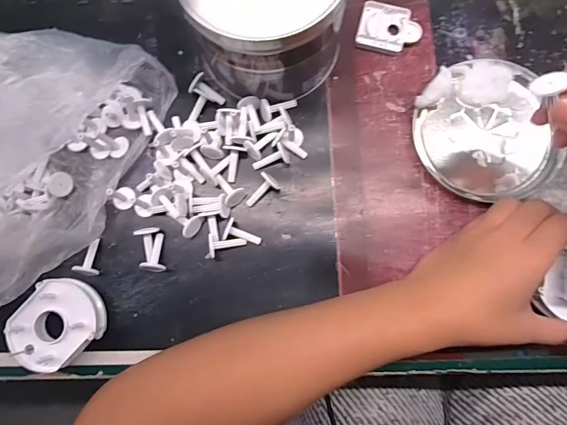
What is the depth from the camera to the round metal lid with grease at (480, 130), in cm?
34.2
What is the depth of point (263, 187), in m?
0.338
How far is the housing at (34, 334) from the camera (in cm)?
32.4
